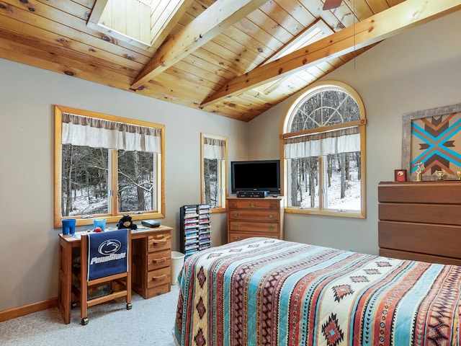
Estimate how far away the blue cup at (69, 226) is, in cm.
276.0
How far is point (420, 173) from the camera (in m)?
3.14
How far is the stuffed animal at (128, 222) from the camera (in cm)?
297.5
